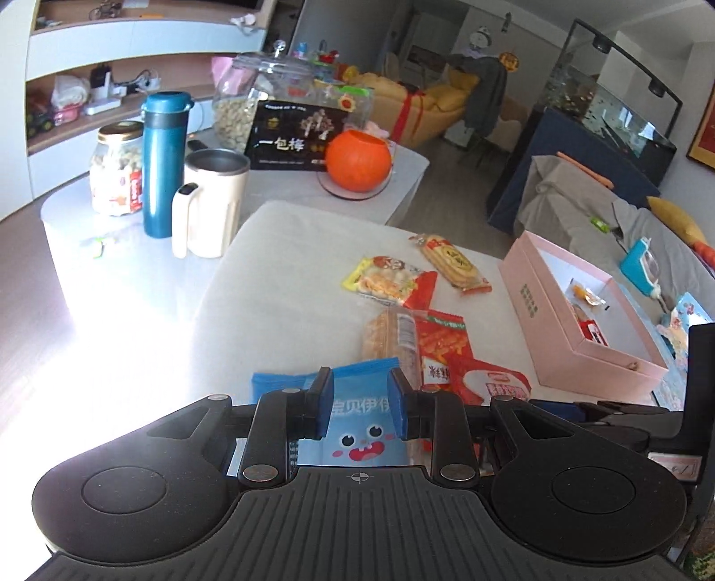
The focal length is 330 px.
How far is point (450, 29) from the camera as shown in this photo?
4241 mm

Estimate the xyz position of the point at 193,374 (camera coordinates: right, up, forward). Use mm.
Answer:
(-108, -52, 196)

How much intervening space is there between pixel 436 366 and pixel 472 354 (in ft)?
0.147

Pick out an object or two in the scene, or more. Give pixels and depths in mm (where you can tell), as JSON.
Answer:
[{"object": "orange pumpkin bowl", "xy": [357, 161], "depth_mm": 672}, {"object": "glass nut jar", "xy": [250, 103]}, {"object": "cream mug", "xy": [210, 205], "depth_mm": 379}, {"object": "small jar", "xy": [116, 170], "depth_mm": 391}, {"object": "black plum bag", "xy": [295, 134], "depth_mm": 690}, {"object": "teal flask", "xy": [163, 161], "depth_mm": 359}]

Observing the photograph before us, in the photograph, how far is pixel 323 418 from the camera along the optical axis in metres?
0.102

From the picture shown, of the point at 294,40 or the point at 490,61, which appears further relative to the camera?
the point at 294,40

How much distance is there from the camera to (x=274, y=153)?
69.1cm

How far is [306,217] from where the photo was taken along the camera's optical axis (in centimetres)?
36.5

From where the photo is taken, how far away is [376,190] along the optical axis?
78.3 cm

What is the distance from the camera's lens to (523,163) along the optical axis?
1.755 metres

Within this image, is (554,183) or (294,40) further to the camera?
(294,40)

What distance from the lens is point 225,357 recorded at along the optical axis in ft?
0.683

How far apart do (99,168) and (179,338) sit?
32.5 centimetres

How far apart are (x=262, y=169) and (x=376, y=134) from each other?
19.23 inches

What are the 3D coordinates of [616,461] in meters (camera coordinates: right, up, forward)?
(0.058, -0.037, 0.051)

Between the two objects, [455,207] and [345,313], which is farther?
[455,207]

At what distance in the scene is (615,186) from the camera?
152.3 cm

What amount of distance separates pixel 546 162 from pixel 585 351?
1841mm
